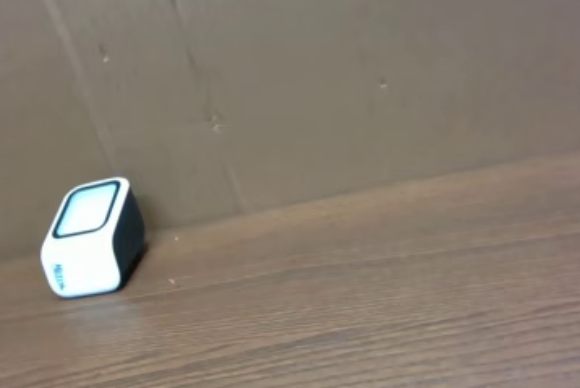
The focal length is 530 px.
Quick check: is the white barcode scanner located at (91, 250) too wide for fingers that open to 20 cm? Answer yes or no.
no
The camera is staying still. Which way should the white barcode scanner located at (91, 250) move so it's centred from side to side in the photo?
right
